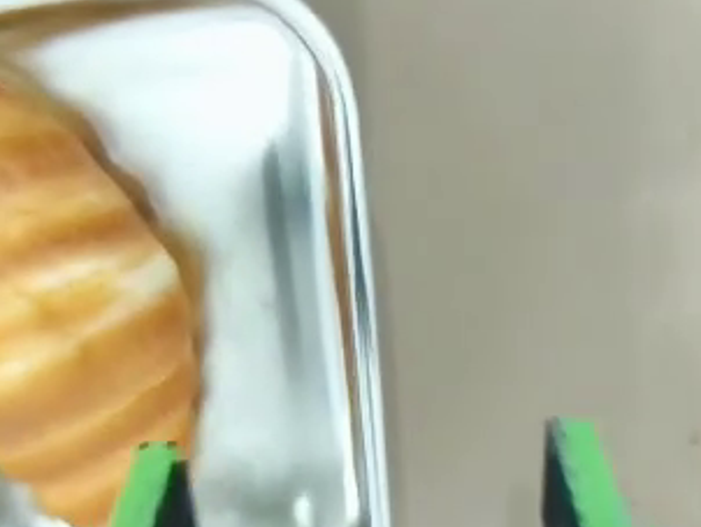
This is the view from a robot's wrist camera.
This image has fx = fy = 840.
**What depth would a depth sensor at the camera report for the filled container @ column 347, row 182? Report lengths in mm. Just the number.**
214

**How far is the point at column 119, row 435 from where the picture was taken? Report lengths in mm. Just the number.**
205

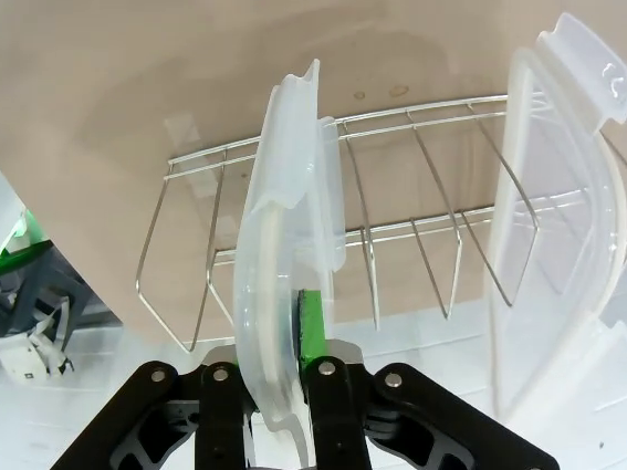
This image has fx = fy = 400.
**What depth would a depth sensor at the camera report for the point at column 96, row 61? Report lengths in mm. Just the number.**
195

**How far is the point at column 44, row 292 from where the picture was taken? Report lengths in mm. Just the number.**
1716

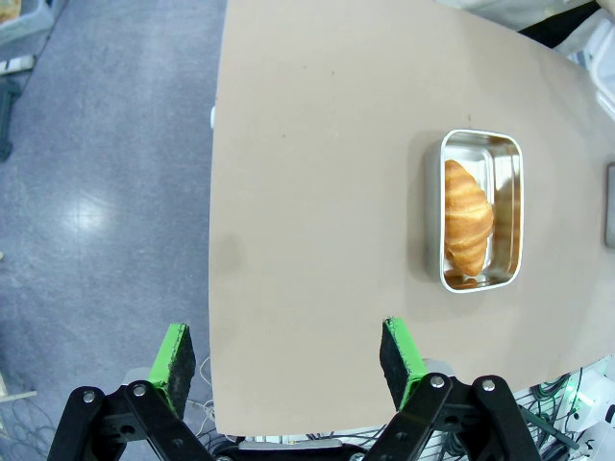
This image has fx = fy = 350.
**What depth would a depth sensor at the camera report for the open container @ column 479, row 211? Report lengths in mm. Just the number.**
369

**How far is the point at column 62, row 290 from where the picture was taken? Report lengths in mm. Just the number.**
1203

